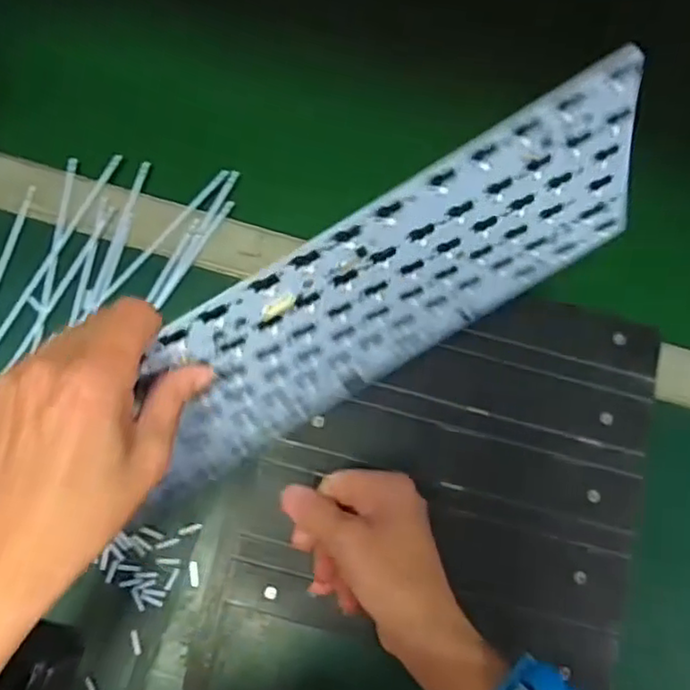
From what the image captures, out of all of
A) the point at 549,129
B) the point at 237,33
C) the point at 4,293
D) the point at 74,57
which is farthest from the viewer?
the point at 237,33

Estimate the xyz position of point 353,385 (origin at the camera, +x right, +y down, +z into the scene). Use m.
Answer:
(0.005, 0.022, 0.347)

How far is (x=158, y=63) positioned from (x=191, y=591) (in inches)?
20.65

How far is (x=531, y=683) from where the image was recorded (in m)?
0.265

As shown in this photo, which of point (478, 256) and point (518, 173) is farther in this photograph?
point (478, 256)

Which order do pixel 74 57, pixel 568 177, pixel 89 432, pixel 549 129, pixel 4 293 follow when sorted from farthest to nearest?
pixel 74 57, pixel 4 293, pixel 568 177, pixel 549 129, pixel 89 432

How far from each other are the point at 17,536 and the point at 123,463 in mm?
41

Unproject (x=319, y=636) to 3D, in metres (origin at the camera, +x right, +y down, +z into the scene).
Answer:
(-0.016, 0.184, 0.411)

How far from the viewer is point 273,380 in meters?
0.317

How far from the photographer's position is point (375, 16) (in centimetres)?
75.8

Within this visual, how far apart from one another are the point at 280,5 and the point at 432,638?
26.91 inches

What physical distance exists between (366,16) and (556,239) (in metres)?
0.545

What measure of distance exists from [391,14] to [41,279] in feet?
1.737

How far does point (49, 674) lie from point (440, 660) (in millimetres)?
163

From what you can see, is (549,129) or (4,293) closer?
(549,129)

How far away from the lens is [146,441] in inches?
9.78

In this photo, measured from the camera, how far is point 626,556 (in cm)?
41.9

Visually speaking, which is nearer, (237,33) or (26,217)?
(26,217)

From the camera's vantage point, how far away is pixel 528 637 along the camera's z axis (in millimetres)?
408

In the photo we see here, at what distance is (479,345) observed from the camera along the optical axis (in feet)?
1.488

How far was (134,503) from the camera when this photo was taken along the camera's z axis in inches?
9.57

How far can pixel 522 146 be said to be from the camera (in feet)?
0.854

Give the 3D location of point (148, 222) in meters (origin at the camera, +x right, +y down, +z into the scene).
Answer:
(-0.144, -0.090, 0.477)
